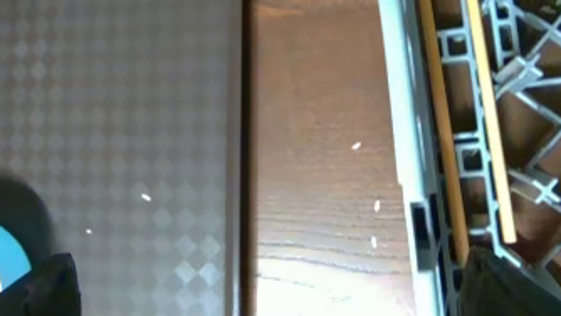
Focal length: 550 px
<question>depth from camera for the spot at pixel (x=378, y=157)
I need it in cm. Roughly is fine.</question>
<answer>34</answer>
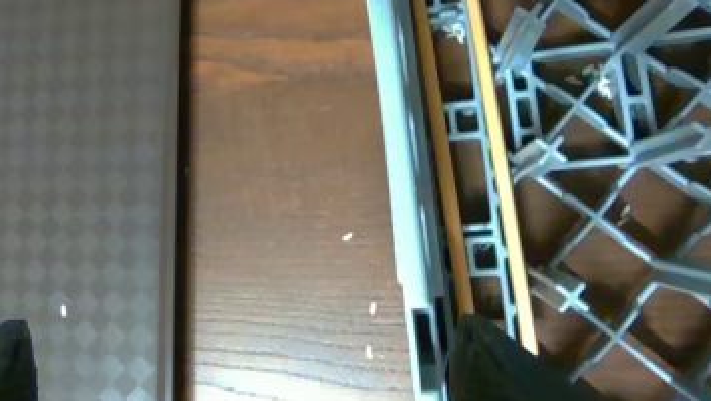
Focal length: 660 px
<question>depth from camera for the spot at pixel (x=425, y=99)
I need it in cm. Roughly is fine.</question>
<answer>34</answer>
